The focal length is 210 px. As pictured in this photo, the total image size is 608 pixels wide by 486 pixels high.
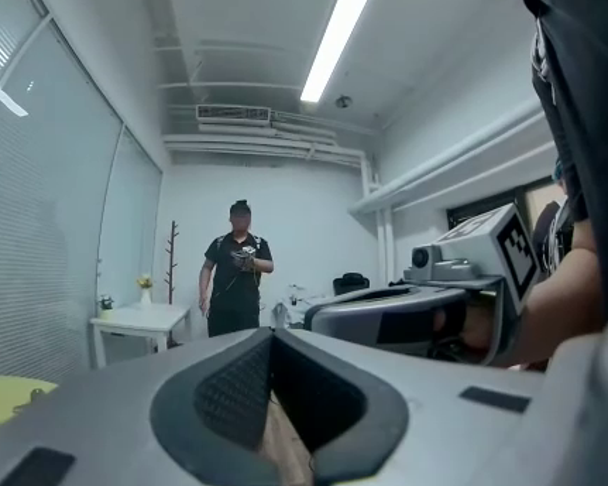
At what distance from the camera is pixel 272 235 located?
2.996 m

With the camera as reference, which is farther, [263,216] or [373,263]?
[373,263]

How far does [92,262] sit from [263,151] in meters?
2.394

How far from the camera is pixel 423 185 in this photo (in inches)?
89.72

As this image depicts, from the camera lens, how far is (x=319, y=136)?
113.12 inches

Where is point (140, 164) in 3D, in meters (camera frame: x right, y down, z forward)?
(-1.747, -0.835, 1.783)

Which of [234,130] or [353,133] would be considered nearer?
[234,130]

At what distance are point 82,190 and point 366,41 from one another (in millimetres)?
2985

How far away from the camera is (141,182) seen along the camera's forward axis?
186.7 cm

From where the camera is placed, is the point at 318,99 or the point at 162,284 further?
the point at 162,284

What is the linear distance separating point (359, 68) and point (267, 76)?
1.150 metres

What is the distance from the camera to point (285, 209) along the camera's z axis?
309.1 centimetres

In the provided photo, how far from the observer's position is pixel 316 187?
3.280m

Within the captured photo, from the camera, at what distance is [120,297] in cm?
151.6

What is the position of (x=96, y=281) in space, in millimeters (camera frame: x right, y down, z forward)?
(-1570, 340, 1174)

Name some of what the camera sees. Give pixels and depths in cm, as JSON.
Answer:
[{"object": "small table", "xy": [141, 318], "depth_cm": 135.6}]

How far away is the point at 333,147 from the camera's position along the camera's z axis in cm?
292.2

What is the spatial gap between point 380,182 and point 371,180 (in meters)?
0.151
